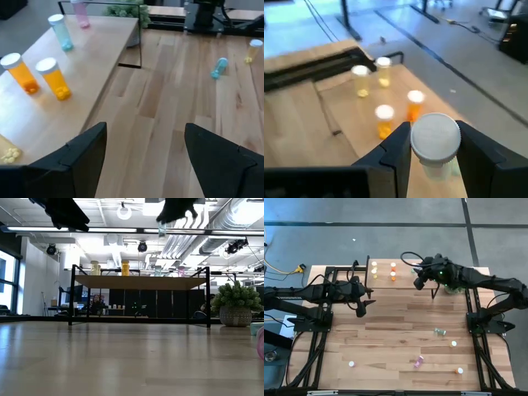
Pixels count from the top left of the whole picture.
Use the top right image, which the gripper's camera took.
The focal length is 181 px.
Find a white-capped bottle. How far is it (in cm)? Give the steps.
Location: (436, 143)
Edges: (411, 146), (459, 146)
Span in pixels = 459 - 411 = 48 px
Physical span ~ 2.3 cm
Distance from the camera = focal length * physical span / span in pixels = 181 * 2.3 / 48 = 8.7 cm
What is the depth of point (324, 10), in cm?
270.3
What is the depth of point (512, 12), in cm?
294.4
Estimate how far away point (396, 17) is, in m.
2.883
